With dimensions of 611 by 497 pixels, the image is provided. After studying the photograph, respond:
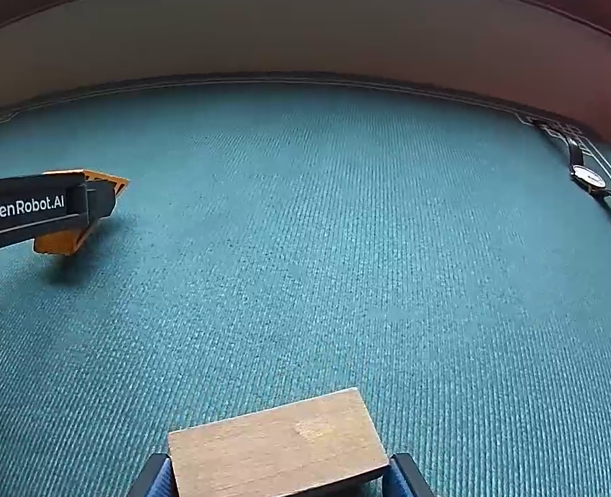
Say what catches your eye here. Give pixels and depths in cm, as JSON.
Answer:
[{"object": "flat wooden board", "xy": [274, 461], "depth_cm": 9.9}, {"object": "wristwatch", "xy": [602, 188], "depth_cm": 25.3}]

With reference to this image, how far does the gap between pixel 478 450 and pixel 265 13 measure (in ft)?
1.36

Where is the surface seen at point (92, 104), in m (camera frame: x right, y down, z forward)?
(-0.209, -0.158, 0.373)

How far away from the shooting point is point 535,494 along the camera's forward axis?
10.6 cm

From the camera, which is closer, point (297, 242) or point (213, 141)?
point (297, 242)

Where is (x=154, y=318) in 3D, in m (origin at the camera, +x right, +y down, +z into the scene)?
(-0.062, 0.027, 0.162)

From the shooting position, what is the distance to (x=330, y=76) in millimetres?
404

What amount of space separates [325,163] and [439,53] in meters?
0.24

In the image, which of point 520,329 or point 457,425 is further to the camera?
point 520,329

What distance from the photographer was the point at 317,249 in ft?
0.64

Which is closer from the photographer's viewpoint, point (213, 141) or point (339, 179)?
point (339, 179)

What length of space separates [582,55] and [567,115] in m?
0.08

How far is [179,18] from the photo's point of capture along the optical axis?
0.38 meters

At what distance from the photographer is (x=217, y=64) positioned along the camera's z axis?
415 mm

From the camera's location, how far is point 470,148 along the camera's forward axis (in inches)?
11.53

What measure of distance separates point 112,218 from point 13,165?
0.16 metres

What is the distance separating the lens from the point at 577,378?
0.468 ft

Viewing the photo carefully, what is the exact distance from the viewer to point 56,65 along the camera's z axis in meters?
0.41
